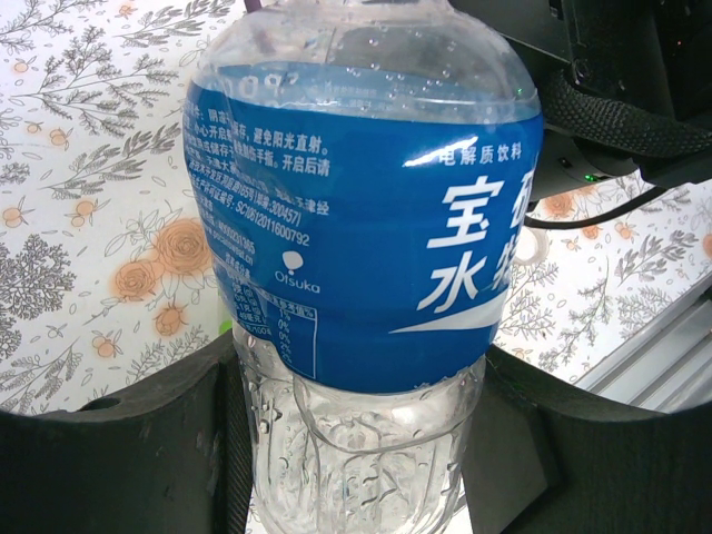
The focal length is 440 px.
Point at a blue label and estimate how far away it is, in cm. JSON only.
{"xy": [362, 234], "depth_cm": 5.8}
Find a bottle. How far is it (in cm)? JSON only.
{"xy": [364, 134], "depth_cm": 5.4}
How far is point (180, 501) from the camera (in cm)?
7.6
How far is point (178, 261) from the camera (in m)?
0.33
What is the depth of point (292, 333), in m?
0.07
